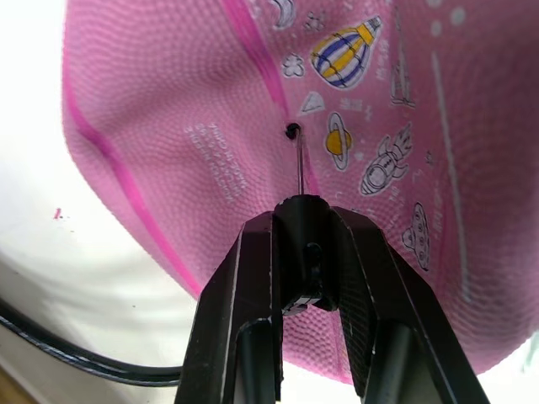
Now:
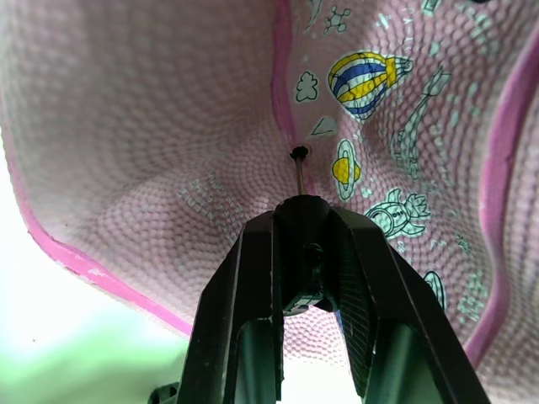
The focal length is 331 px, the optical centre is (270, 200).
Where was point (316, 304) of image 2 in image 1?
on the gripper
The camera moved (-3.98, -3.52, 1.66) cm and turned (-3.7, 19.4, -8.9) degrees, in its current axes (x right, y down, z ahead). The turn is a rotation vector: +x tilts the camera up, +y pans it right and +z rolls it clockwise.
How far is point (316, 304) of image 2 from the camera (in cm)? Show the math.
Match in image 1: it moves with the camera, so can't triangulate
Depth ~ 8.9 cm
